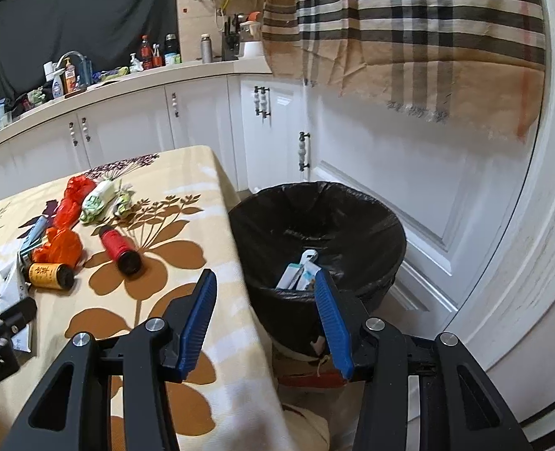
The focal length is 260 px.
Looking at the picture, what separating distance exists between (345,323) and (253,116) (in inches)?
42.38

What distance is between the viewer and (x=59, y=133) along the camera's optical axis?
2.625ft

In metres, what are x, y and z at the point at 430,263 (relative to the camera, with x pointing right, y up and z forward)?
(0.285, -0.075, 0.416)

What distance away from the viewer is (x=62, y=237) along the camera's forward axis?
7.06 inches

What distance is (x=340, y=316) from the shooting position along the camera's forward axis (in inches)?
3.38

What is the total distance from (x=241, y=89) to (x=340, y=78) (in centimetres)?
83.0

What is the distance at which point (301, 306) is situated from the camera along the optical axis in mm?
267

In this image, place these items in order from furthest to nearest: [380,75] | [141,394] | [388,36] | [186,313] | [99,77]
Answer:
[99,77] → [380,75] → [388,36] → [186,313] → [141,394]

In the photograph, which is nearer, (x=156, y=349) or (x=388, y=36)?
(x=156, y=349)

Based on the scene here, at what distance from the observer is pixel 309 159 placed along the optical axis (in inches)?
28.51

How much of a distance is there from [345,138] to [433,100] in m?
0.285

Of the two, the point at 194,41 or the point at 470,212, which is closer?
the point at 470,212

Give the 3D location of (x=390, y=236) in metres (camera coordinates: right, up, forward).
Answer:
(0.168, -0.018, 0.357)

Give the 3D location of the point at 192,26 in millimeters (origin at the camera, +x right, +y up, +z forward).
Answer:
(-530, 1266, 1209)

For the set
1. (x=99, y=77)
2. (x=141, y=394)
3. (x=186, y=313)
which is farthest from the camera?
(x=99, y=77)

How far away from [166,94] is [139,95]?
124 millimetres

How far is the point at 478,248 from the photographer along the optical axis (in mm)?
312

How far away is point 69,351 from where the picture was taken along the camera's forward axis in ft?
0.176

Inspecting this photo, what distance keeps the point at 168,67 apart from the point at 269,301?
164.2cm

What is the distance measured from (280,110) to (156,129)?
620mm

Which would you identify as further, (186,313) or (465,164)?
(465,164)

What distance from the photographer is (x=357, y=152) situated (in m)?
0.528

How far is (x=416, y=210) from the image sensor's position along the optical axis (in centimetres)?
42.2
